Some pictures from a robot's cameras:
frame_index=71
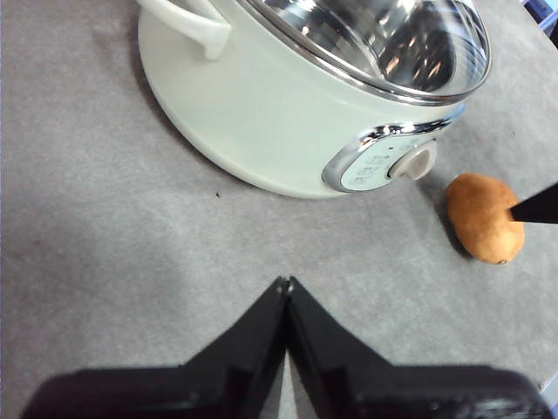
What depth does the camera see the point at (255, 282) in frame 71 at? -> ~28.1 centimeters.
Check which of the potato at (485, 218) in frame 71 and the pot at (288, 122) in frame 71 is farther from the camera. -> The potato.
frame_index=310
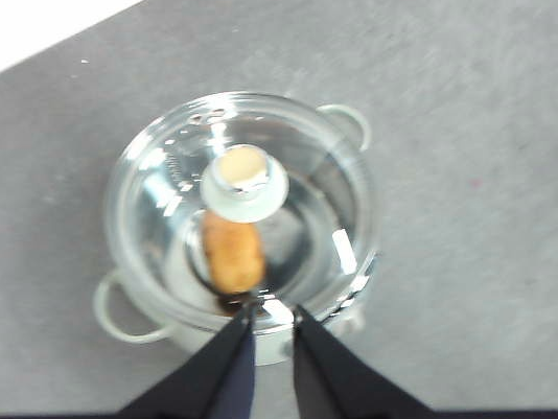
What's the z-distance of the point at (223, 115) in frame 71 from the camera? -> ~24.9 centimeters.
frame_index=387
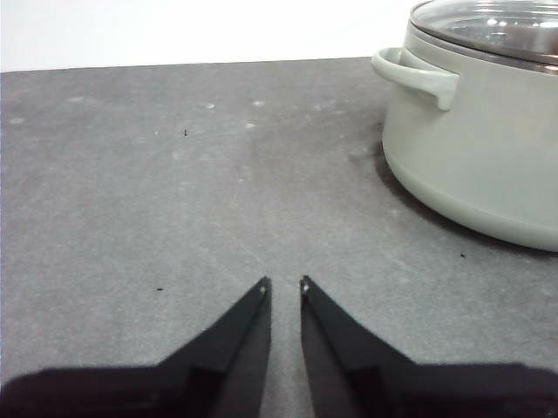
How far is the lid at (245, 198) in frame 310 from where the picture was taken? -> ~37.3 centimeters.
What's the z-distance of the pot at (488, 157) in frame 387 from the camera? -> ~25.6 centimeters.
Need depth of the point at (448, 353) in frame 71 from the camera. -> ~33.2 centimeters.
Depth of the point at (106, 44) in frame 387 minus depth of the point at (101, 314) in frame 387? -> ~41.2 centimeters.
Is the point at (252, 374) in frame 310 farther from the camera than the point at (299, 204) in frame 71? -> No.
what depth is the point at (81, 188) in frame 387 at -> ~36.4 centimeters.
